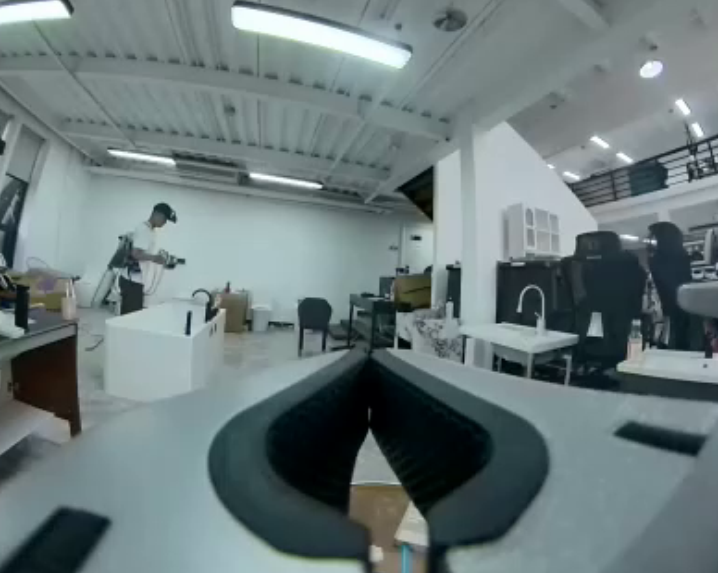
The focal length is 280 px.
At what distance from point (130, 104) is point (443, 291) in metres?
4.35

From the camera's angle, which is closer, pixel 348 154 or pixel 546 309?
pixel 546 309

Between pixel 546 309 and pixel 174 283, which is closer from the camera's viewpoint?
pixel 546 309

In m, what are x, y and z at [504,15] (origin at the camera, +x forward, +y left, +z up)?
(1.146, -0.987, 1.712)

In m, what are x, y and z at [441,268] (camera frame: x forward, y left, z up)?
(3.200, -0.959, 0.185)

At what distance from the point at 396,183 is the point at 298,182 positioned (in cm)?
153.6

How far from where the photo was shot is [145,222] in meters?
2.29

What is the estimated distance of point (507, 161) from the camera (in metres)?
3.35

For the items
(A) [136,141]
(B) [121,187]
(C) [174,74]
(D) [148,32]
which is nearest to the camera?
(D) [148,32]

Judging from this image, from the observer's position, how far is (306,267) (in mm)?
5126

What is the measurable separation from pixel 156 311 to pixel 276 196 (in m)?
2.99

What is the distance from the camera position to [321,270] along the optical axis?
5217 millimetres

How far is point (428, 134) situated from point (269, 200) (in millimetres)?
3342

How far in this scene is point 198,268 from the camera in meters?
4.54

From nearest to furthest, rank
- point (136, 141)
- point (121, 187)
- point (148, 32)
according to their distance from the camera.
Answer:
point (148, 32) → point (136, 141) → point (121, 187)

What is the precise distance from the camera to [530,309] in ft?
6.66

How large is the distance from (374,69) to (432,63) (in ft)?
1.60

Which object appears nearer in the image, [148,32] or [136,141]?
[148,32]

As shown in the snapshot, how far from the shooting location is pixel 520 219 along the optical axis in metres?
3.27

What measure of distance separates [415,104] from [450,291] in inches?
78.14

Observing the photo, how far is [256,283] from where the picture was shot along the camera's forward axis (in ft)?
15.97

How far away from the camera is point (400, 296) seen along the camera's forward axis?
352.4 cm

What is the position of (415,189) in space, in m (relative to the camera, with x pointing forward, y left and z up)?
(4.089, -0.888, 1.487)
